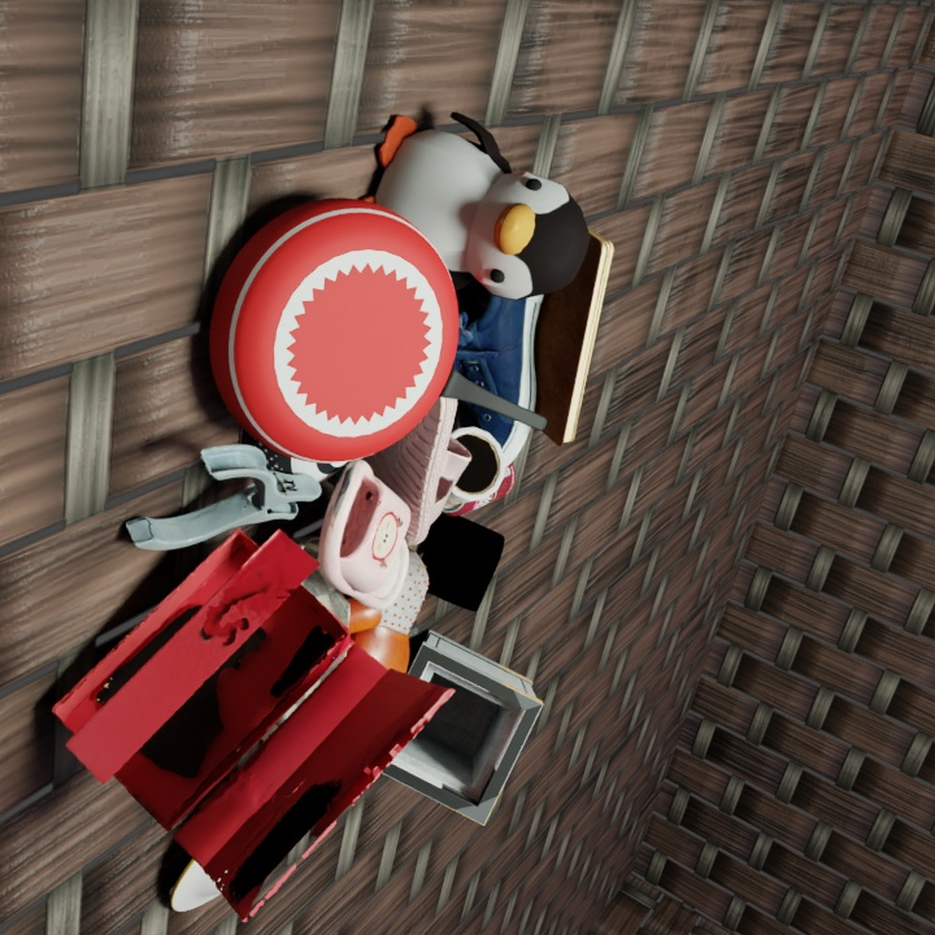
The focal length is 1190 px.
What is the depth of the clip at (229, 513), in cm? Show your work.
Edge pixels: (124, 528), (326, 474)
True size across the line of sight ≈ 16.3 cm
Size in pixels = √((326 - 124)² + (528 - 474)²) = 209 px
Depth = focal length × true size / size in pixels = 1190 × 16.3 / 209 = 92.8 cm
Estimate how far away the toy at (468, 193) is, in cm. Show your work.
Edge pixels: (383, 135), (573, 279)
True size across the line of sight ≈ 20.4 cm
Size in pixels = √((573 - 383)² + (279 - 135)²) = 238 px
Depth = focal length × true size / size in pixels = 1190 × 20.4 / 238 = 102.0 cm
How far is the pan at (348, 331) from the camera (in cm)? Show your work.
Edge pixels: (336, 199), (336, 464)
True size across the line of sight ≈ 21.8 cm
Size in pixels = 464 - 199 = 265 px
Depth = focal length × true size / size in pixels = 1190 × 21.8 / 265 = 97.9 cm
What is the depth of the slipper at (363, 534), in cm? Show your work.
Edge pixels: (363, 461), (364, 606)
True size across the line of sight ≈ 13.4 cm
Size in pixels = √((364 - 363)² + (606 - 461)²) = 145 px
Depth = focal length × true size / size in pixels = 1190 × 13.4 / 145 = 110.0 cm
